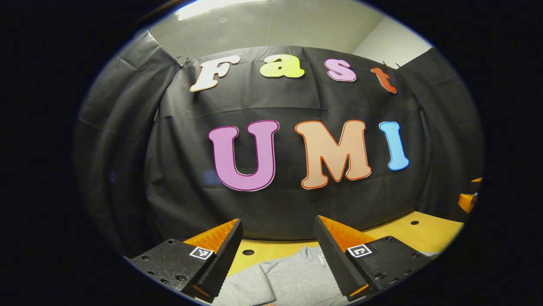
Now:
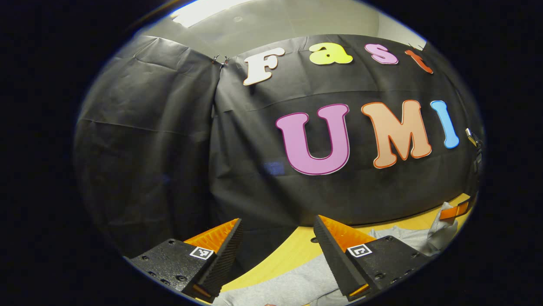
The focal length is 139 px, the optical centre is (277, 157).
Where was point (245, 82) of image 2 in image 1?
[191, 88]
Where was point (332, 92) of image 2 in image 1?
[269, 107]
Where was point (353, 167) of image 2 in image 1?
[280, 186]
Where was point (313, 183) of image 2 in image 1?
[240, 198]
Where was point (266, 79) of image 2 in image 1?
[211, 87]
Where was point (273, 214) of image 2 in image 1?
[202, 226]
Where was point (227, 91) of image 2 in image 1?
[174, 95]
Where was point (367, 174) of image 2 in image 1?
[296, 193]
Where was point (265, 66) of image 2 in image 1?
[215, 73]
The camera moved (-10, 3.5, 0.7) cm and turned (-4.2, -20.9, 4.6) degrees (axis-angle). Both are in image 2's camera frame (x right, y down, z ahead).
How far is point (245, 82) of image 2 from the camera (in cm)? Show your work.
Same point in image 1: (191, 88)
Lens distortion: too large to triangulate
Estimated depth ≈ 71.4 cm
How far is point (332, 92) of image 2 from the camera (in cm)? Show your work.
Same point in image 1: (269, 107)
Lens distortion: too large to triangulate
Estimated depth ≈ 53.2 cm
